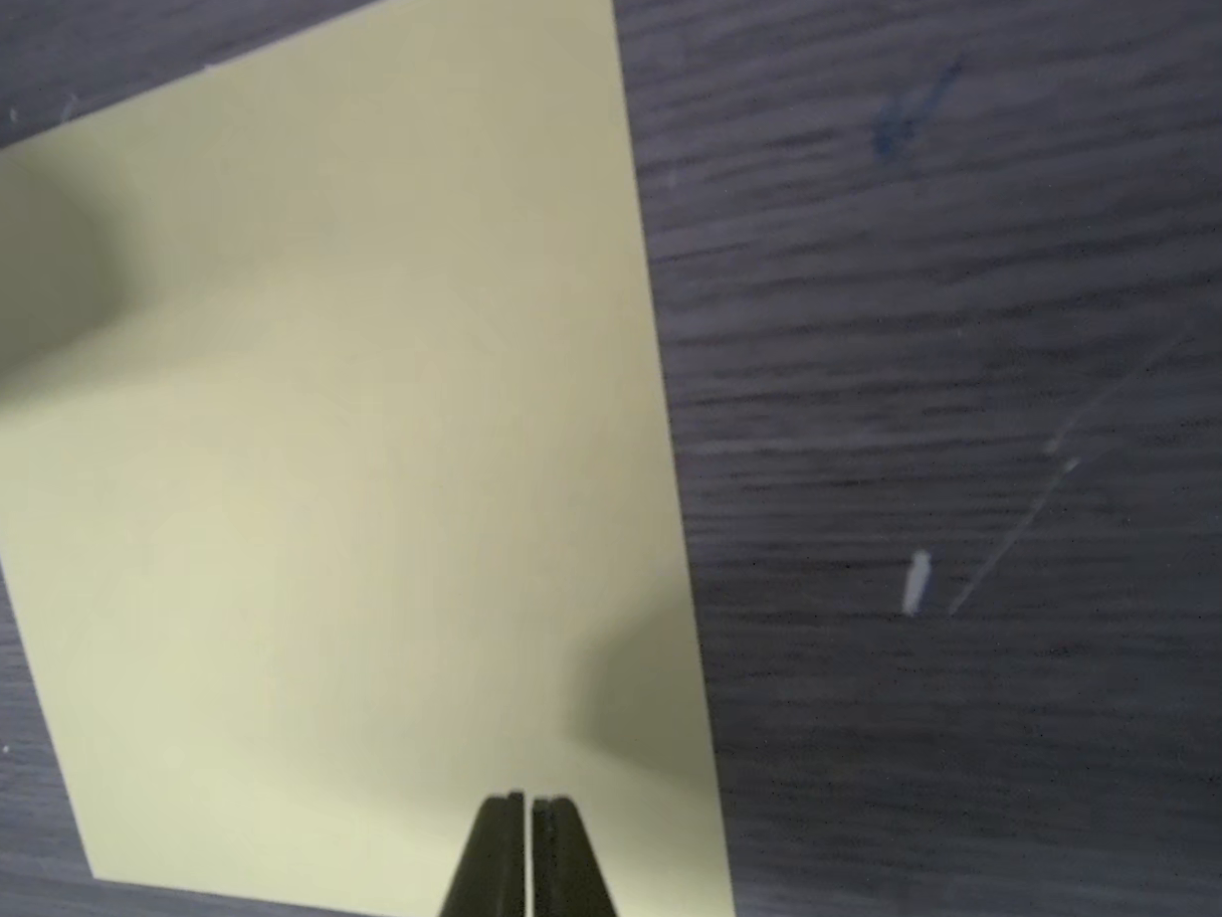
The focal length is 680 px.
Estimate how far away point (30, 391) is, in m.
0.13
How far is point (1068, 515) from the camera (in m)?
0.08
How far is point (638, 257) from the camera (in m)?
0.09
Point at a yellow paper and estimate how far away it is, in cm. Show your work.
Location: (297, 286)
Endpoints: (248, 56), (365, 912)
Span in pixels = √((365 − 248)² + (912 − 56)²) = 864 px
Real span ≈ 14.4 cm
Distance from the camera = focal length × real span / span in pixels = 680 × 14.4 / 864 = 11.3 cm
